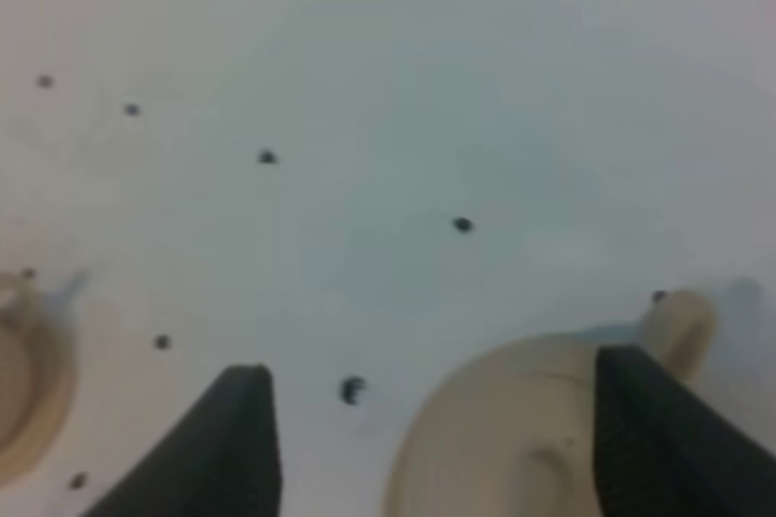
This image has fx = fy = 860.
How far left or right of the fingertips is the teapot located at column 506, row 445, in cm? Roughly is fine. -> right by 3cm
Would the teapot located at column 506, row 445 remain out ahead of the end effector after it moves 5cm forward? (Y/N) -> Y
